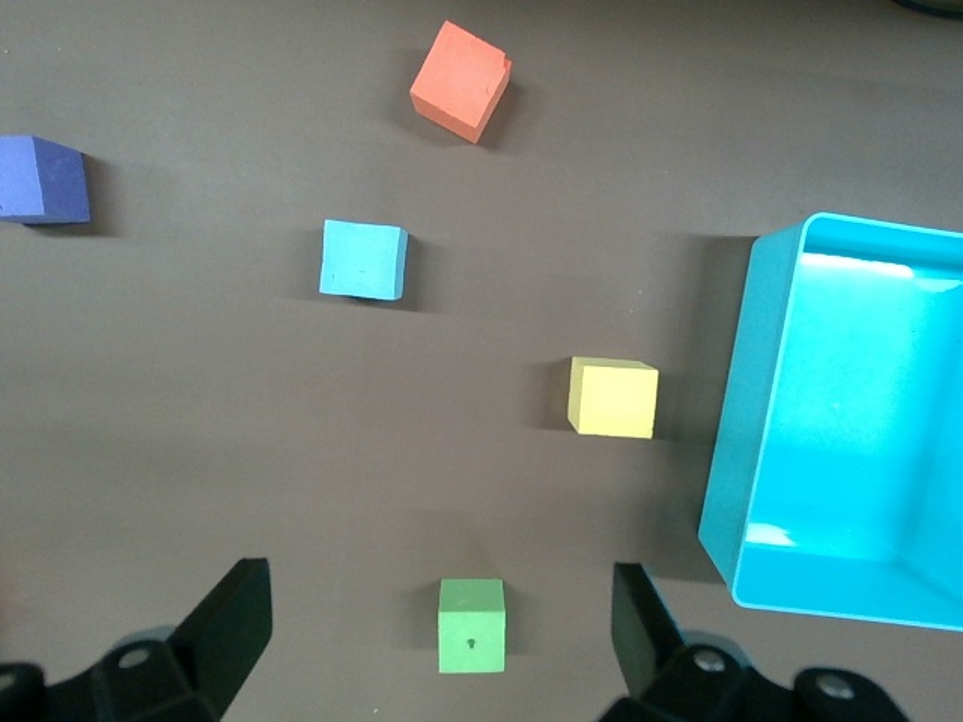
The side of the image the yellow cube at pixel column 610, row 390 must move toward to reach the block at pixel column 459, row 86 is the left.
In image terms, the vertical direction the yellow cube at pixel column 610, row 390 must move to reach the block at pixel column 459, row 86 is up.
